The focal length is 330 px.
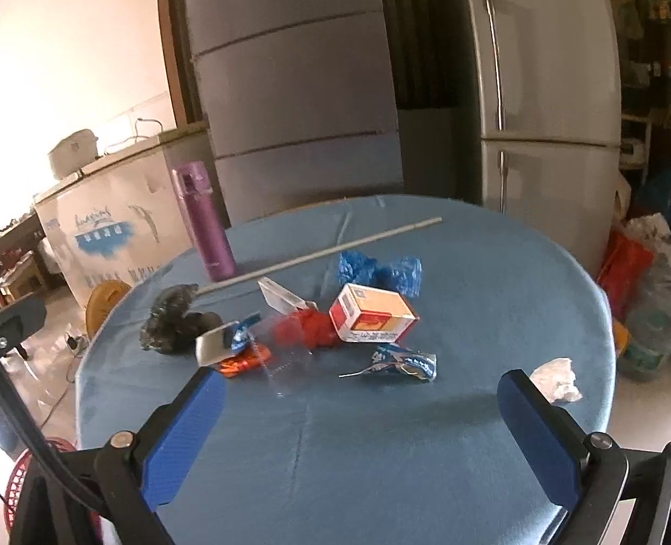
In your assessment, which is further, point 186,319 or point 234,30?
point 234,30

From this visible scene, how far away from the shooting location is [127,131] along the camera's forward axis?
159.0 centimetres

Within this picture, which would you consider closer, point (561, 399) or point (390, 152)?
point (561, 399)

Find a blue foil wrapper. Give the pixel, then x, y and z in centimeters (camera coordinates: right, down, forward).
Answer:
(400, 364), at (7.1, 10.2, 34.7)

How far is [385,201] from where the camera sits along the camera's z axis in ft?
2.635

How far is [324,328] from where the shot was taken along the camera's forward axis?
373 millimetres

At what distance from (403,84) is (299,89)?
0.763 m

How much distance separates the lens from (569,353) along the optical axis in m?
0.304

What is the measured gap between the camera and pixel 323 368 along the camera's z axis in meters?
0.369

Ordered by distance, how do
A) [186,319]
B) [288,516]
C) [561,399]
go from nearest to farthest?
[288,516] < [561,399] < [186,319]

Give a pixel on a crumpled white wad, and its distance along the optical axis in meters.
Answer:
(556,377), 0.242 meters

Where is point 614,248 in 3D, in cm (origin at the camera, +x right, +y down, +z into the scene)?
(97.9, -8.5, 84.9)

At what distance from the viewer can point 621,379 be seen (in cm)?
77.1

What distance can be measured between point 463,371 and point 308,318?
18.6 centimetres

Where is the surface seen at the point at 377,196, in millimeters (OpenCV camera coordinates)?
(110, -201, 851)

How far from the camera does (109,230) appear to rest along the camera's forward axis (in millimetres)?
1194

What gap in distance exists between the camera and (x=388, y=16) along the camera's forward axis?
1.153 metres

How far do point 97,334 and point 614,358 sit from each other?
0.804 meters

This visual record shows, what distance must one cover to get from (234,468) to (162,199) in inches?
42.93
